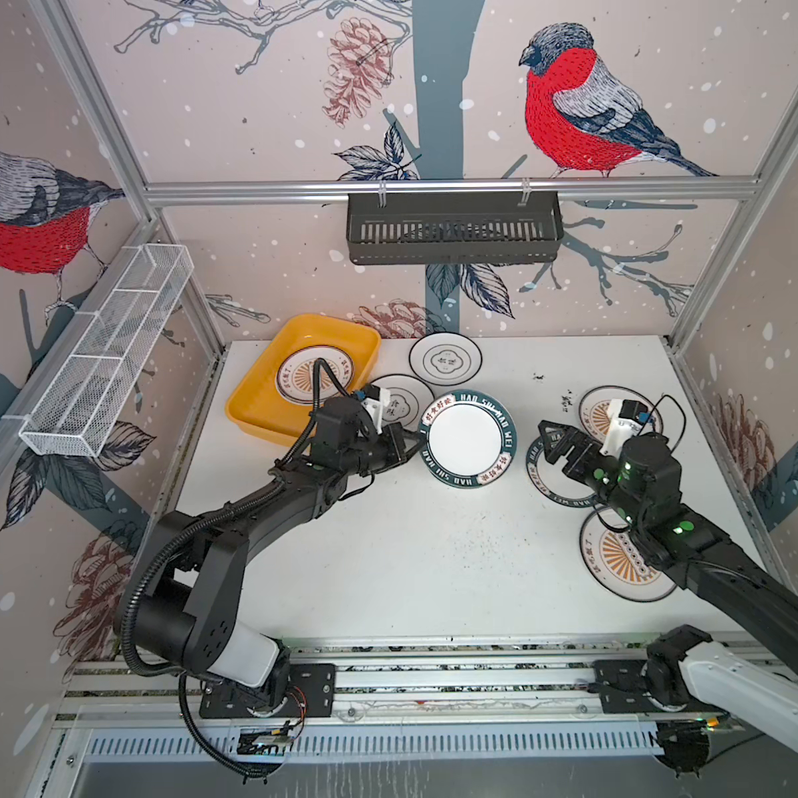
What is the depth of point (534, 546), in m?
0.90
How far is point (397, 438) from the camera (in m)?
0.77
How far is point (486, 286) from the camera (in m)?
1.16
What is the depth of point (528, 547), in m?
0.90
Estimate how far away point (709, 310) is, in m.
1.15
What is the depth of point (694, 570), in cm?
55.1
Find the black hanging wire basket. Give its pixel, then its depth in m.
(525, 227), 0.950 m
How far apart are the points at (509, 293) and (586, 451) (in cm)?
57.5
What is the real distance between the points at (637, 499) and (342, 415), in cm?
40.8
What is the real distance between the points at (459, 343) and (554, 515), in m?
0.49
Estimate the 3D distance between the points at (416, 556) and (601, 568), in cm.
33.0
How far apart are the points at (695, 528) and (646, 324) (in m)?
0.76
